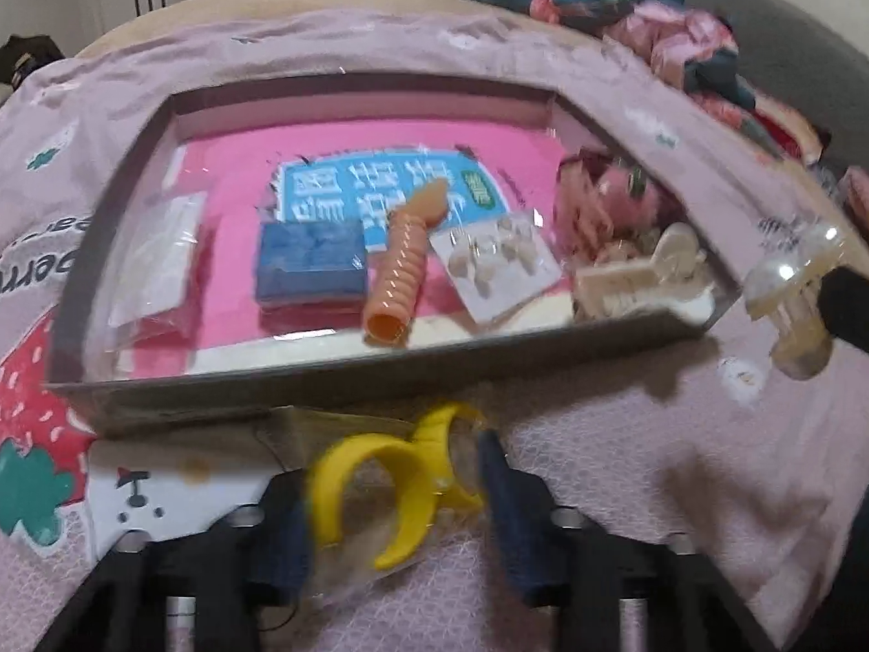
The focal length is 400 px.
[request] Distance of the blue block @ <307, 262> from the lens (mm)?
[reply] approximately 139 mm
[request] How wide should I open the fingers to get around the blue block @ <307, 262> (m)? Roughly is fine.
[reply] approximately 0.04 m
